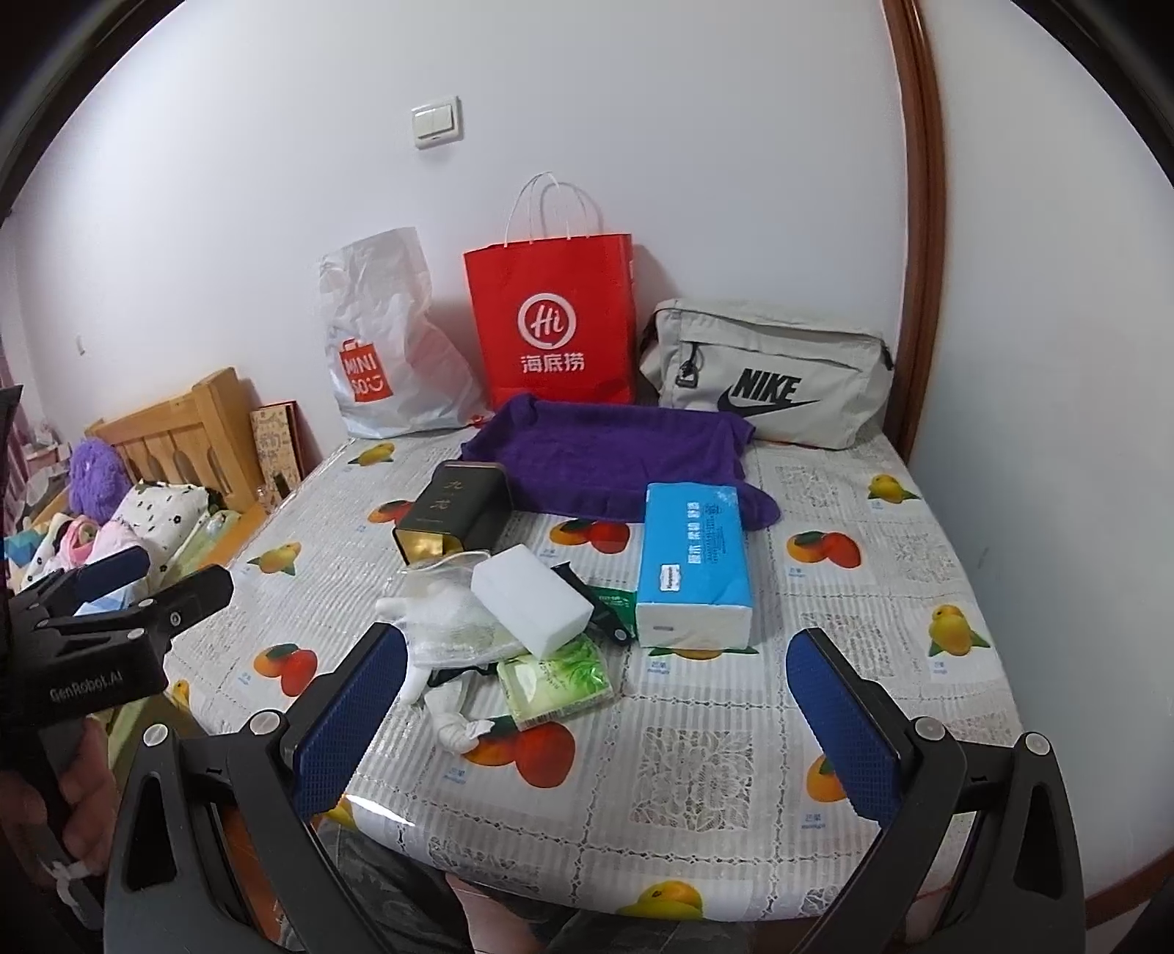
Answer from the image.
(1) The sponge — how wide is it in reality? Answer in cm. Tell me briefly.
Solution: That'd be about 5.5 cm.
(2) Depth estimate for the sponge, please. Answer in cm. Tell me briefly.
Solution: It's about 31.8 cm away.
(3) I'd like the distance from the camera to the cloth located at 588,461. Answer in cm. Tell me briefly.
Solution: Looks like 58.1 cm.
